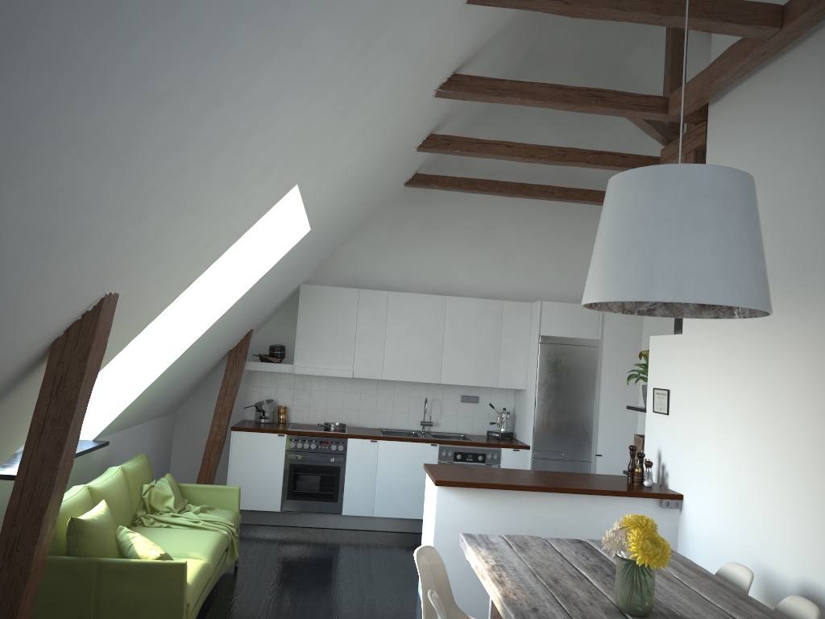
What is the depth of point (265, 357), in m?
7.389
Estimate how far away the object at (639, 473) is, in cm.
507.0
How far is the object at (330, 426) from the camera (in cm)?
729.9
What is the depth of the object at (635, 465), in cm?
515.8
